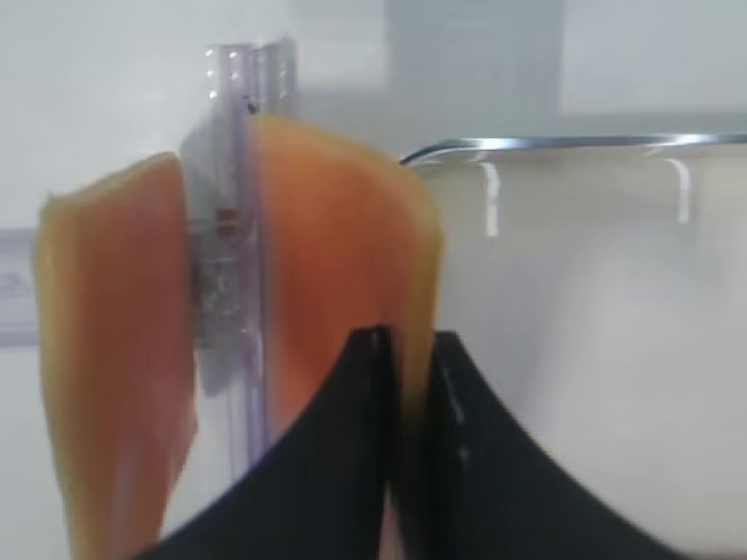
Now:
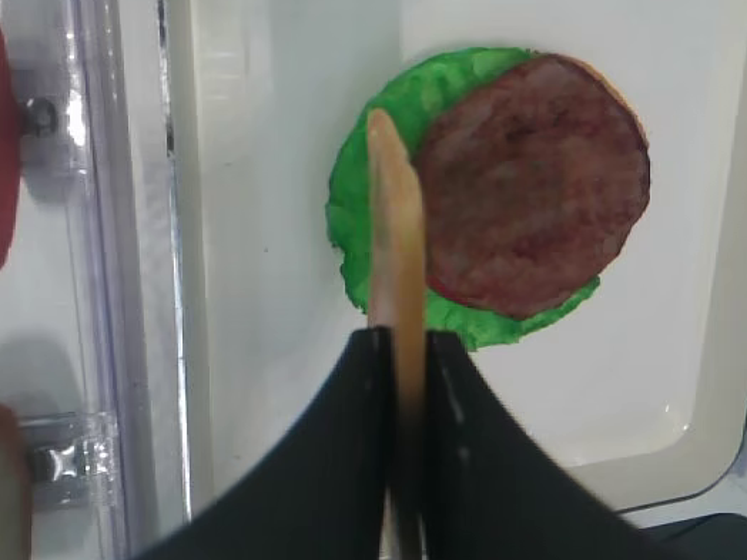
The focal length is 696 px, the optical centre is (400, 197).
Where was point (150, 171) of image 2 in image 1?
out of view
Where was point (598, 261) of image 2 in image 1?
out of view
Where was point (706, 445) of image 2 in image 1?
out of view
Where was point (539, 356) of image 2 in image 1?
out of view
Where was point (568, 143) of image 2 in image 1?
out of view
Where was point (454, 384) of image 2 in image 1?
on the gripper
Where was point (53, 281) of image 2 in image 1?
out of view
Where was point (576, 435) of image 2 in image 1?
out of view
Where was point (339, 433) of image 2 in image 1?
on the gripper
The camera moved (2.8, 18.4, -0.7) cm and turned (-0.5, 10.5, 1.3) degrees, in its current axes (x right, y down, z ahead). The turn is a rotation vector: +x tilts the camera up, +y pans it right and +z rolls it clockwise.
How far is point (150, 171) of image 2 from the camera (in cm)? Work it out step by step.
Same point in image 1: out of view, so can't triangulate
Depth by eye ~ 24.8 cm
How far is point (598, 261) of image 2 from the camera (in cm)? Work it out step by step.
Same point in image 1: out of view, so can't triangulate
Depth by eye ~ 25.7 cm
